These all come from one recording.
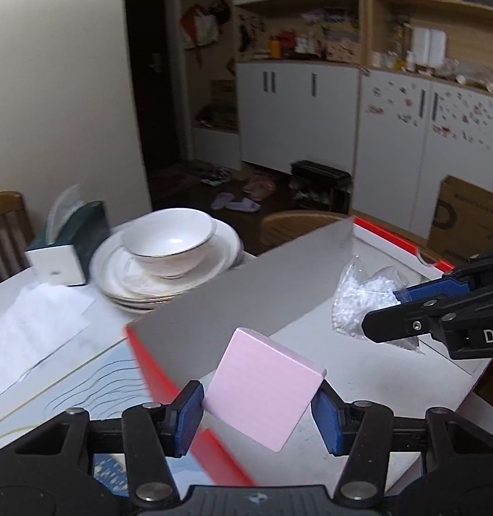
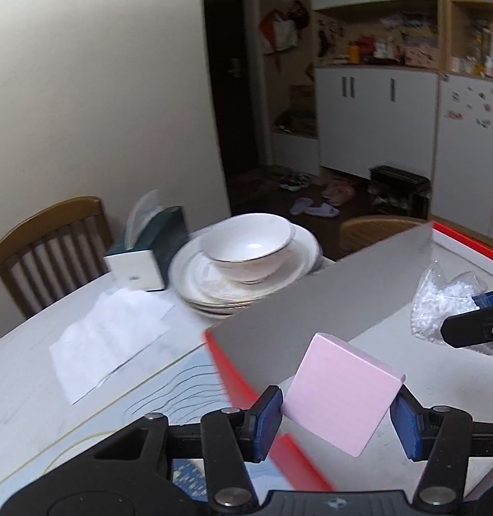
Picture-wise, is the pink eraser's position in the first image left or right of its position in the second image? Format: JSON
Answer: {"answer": "left"}
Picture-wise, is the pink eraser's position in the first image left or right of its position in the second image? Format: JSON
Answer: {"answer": "left"}
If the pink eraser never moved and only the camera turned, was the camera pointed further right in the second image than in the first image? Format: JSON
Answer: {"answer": "no"}
